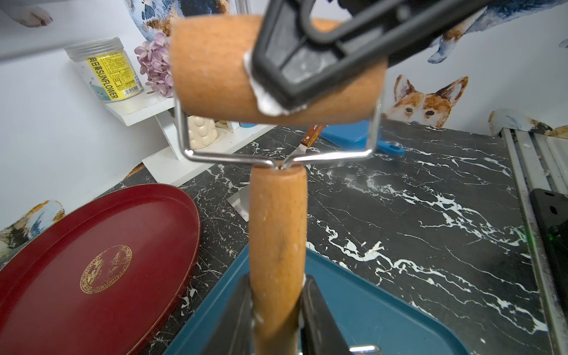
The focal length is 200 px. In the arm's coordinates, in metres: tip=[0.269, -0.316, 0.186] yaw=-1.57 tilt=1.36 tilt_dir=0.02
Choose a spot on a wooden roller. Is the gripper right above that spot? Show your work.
Wooden roller: pixel (277, 230)
Spot straight below the gripper: (278, 285)
Offset right in the picture ≈ 0.003 m
Offset up in the picture ≈ 0.000 m
Picture right, in the arm's axes = (cos(yaw), sin(yaw)) = (cos(-1.57), sin(-1.57)) = (0.001, -1.000)
Picture up, in the arm's axes = (-sin(yaw), cos(yaw)) = (1.000, 0.001)
Move = offset right · picture right + offset up · picture up = 0.003 · (0.001, -1.000) + 0.000 · (1.000, 0.001) = (0.000, -0.003) m
Goal = tip + move = (0.269, -0.316) + (0.000, -0.003) = (0.269, -0.319) m
Distance to move = √(0.000² + (-0.003)²) = 0.003 m
Lined up (within 0.02 m)? 0.003 < 0.02, so yes
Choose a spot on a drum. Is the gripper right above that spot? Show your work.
Drum: pixel (215, 70)
Spot straight below the gripper: (278, 285)
Offset right in the picture ≈ -0.011 m
Offset up in the picture ≈ 0.021 m
Picture right, in the arm's axes = (cos(yaw), sin(yaw)) = (cos(-1.57), sin(-1.57)) = (0.001, -1.000)
Picture up, in the arm's axes = (-sin(yaw), cos(yaw)) = (1.000, 0.001)
Move = offset right · picture right + offset up · picture up = -0.011 · (0.001, -1.000) + 0.021 · (1.000, 0.001) = (0.021, 0.011) m
Goal = tip + move = (0.269, -0.316) + (0.021, 0.011) = (0.290, -0.305) m
Distance to move = √(0.021² + 0.011²) = 0.024 m
Lined up (within 0.02 m)? 0.024 ≥ 0.02, so no
